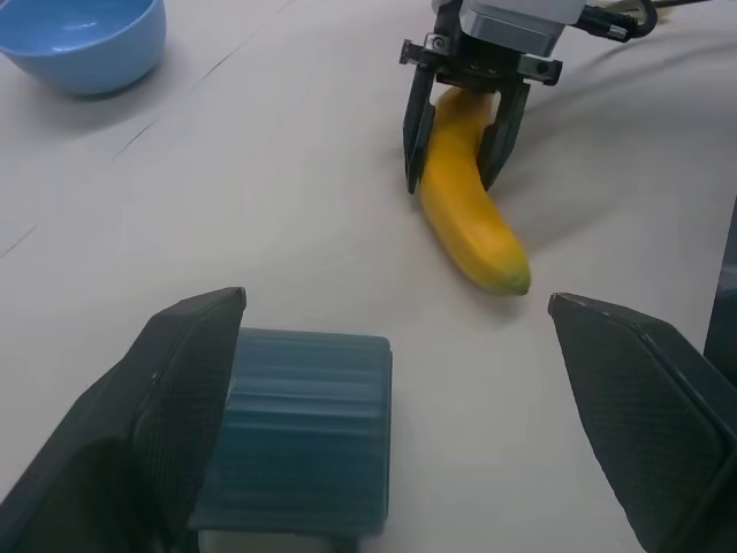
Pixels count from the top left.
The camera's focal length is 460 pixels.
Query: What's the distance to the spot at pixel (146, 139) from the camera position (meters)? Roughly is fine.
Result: About 0.36 m.
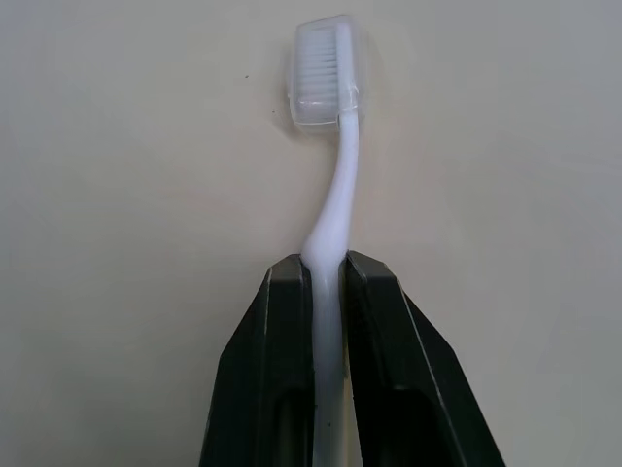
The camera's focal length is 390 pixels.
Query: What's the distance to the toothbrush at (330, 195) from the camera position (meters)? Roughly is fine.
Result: About 0.10 m.
